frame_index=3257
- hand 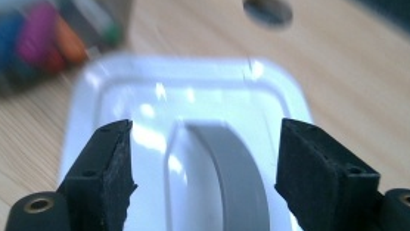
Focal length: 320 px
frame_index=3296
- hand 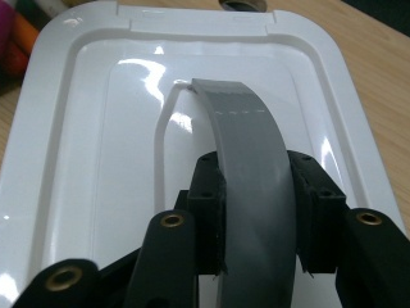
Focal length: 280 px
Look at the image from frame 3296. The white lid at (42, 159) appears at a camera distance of 17 cm.
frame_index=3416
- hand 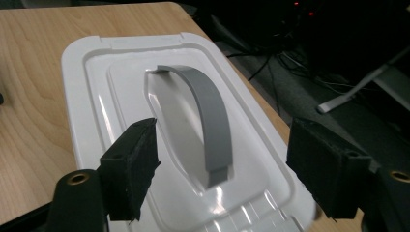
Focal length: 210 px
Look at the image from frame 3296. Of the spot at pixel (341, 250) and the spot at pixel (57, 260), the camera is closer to the spot at pixel (341, 250).
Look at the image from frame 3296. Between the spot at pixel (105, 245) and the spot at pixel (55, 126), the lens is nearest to the spot at pixel (105, 245).
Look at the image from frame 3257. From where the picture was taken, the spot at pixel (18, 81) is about 21 cm away.
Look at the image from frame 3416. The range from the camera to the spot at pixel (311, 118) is 147 cm.
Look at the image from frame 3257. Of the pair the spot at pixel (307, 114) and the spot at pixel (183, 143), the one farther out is the spot at pixel (307, 114).
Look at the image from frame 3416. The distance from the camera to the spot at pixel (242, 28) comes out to 155 cm.
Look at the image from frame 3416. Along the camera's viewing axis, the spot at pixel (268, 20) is 146 cm out.
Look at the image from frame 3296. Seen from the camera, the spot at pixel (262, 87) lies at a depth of 22 cm.
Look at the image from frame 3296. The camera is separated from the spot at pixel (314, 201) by 7 cm.
